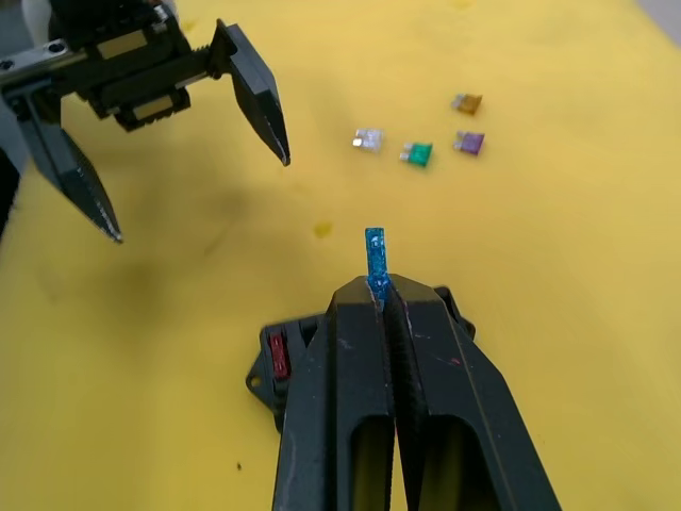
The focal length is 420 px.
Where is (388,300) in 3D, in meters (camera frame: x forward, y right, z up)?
(0.085, 0.009, -0.009)

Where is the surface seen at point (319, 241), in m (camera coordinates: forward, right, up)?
(0.237, -0.012, 0.010)

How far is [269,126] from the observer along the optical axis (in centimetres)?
18.4

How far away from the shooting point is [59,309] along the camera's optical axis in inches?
8.39

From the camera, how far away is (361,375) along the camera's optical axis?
0.206 ft

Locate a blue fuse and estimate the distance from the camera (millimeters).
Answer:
[376, 250], 100 millimeters

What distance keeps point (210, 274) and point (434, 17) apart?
11.55 inches

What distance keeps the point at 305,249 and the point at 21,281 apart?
152mm

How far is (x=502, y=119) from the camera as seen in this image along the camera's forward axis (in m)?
0.29

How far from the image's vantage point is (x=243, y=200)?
250 mm

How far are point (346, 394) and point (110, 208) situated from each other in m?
0.15

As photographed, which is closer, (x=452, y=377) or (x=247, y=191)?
(x=452, y=377)

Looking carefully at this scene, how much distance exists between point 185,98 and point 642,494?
0.27m

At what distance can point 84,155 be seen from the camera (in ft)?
0.57

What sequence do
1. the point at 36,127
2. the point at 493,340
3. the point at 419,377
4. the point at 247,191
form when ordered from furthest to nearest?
the point at 247,191, the point at 493,340, the point at 36,127, the point at 419,377

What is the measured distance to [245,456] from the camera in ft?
0.58

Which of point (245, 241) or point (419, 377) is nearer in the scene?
point (419, 377)

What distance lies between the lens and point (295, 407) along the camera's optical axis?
2.46 inches
